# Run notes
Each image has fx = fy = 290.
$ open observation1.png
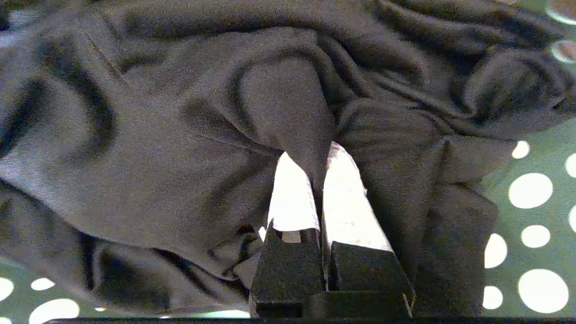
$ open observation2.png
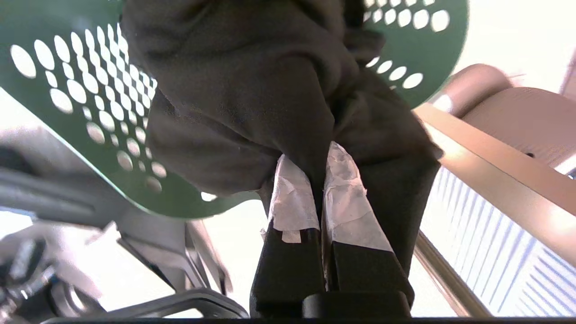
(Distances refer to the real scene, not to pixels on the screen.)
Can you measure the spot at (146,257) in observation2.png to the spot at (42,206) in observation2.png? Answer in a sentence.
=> The straight-line distance between the spot at (146,257) in observation2.png and the spot at (42,206) in observation2.png is 160 mm.
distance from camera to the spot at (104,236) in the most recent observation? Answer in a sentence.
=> The camera's distance to the spot at (104,236) in the most recent observation comes out to 435 mm.
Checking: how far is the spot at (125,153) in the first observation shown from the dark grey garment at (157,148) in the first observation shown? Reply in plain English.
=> Straight-line distance, the spot at (125,153) in the first observation shown to the dark grey garment at (157,148) in the first observation shown: 17 mm.
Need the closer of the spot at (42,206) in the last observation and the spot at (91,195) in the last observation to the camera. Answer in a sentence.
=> Weighing the spot at (42,206) in the last observation against the spot at (91,195) in the last observation for camera distance, the nearer is the spot at (42,206) in the last observation.
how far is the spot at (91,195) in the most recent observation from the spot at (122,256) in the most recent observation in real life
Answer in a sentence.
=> The segment joining the spot at (122,256) in the most recent observation and the spot at (91,195) in the most recent observation has a length of 114 mm.
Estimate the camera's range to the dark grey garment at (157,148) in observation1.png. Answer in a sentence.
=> The dark grey garment at (157,148) in observation1.png appears at a camera distance of 150 mm.
